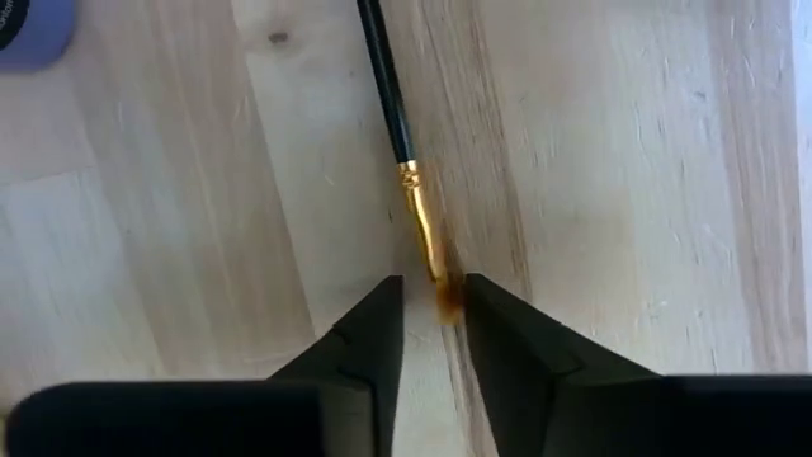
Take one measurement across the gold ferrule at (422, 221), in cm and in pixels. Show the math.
Real size ≈ 3.1 cm
Opposite edges: (406, 163), (439, 280)
Size in the image = √((439 - 406)² + (280 - 163)²) = 122 px
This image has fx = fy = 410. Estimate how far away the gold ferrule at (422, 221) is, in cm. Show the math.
Distance = focal length · real size / size in the image = 410 · 3.1 / 122 = 10.4 cm
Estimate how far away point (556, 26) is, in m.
0.096
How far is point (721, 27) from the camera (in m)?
0.096
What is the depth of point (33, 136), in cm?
9.9
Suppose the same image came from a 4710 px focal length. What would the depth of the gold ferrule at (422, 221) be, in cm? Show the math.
Distance = focal length · real size / size in the image = 4710 · 3.1 / 122 = 119.7 cm
